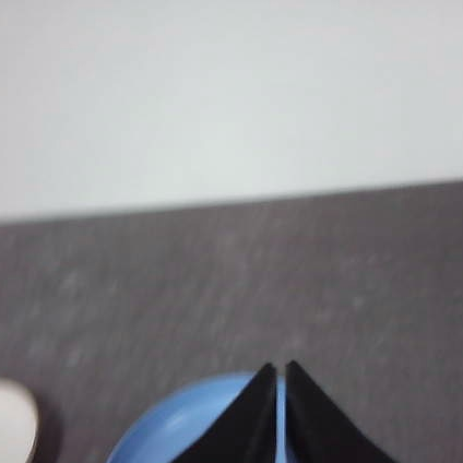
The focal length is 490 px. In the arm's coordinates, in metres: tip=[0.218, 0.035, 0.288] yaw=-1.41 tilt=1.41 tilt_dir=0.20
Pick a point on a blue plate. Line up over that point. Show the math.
Blue plate: at (166, 430)
Where the gripper would land: below the picture
Gap right in the picture ≈ -0.154 m
Gap up in the picture ≈ 0.209 m
Picture right, in the arm's axes = (cos(yaw), sin(yaw)) = (cos(-1.41), sin(-1.41)) = (0.160, -0.987)
Picture up, in the arm's axes = (-sin(yaw), cos(yaw)) = (0.987, 0.160)
Move = gap right × picture right + gap up × picture up = -0.154 × (0.160, -0.987) + 0.209 × (0.987, 0.160) = (0.182, 0.185) m
New position = tip + move = (0.218, 0.035) + (0.182, 0.185) = (0.400, 0.220) m
Distance to move = √(0.182² + 0.185²) = 0.260 m
Lined up before the move (within 0.02 m)? 0.260 ≥ 0.02, so no
